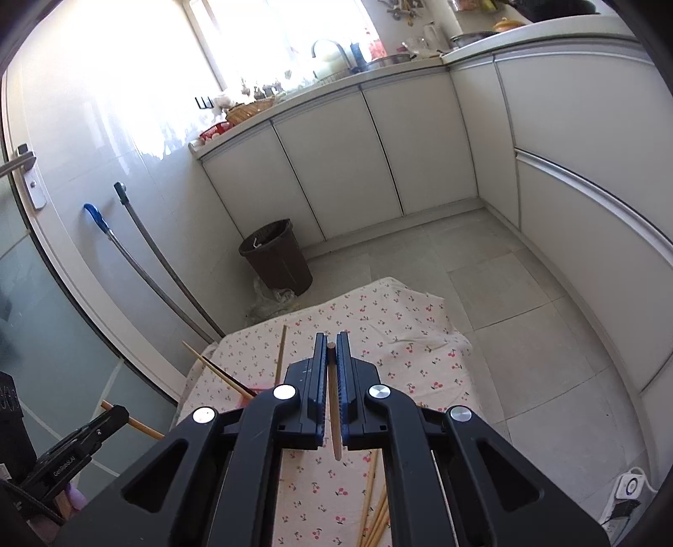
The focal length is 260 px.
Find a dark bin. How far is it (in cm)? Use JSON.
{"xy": [272, 251], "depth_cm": 100.4}
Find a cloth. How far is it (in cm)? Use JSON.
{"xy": [400, 329], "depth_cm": 45.9}
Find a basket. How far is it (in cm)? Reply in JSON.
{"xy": [239, 112], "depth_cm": 99.3}
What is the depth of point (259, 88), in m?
1.287
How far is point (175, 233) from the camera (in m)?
0.831
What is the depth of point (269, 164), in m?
1.056
